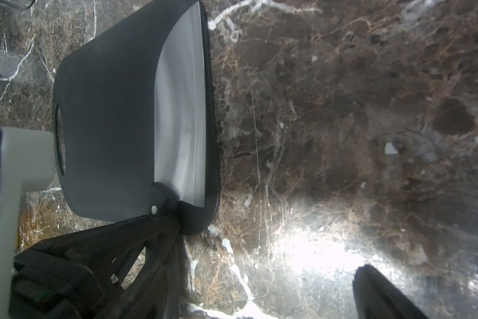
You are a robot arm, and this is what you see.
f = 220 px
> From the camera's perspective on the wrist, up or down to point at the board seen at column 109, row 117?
For the fingers to point right at the board seen at column 109, row 117, the wrist-cam view says move up.
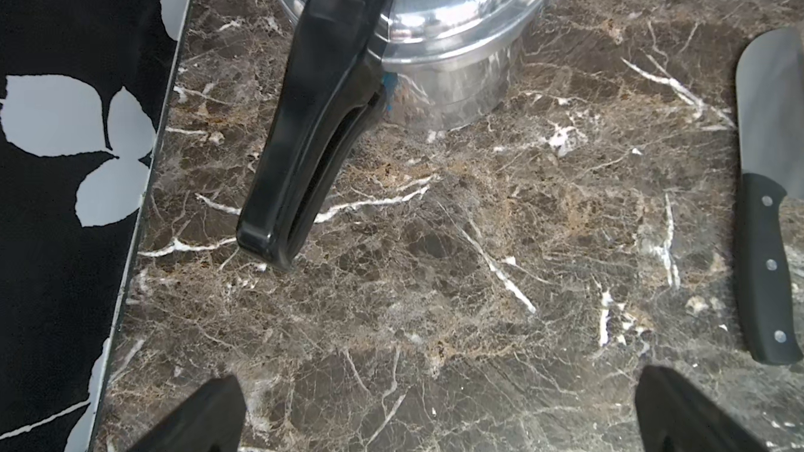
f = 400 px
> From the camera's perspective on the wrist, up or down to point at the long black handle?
For the fingers to point right at the long black handle, the wrist-cam view says move up.
